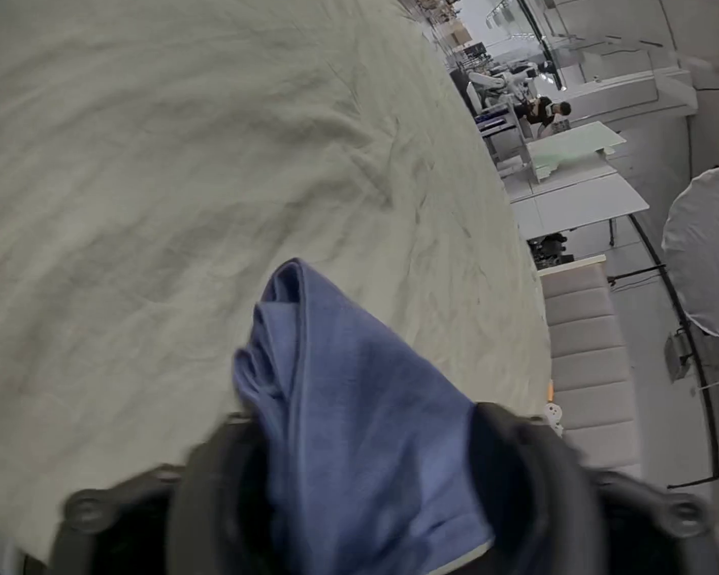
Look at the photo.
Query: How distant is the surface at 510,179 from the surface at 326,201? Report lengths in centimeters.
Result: ~460.9 centimetres
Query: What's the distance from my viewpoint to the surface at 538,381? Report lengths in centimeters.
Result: ~71.0 centimetres
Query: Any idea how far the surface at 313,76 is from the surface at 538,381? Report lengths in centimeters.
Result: ~88.6 centimetres
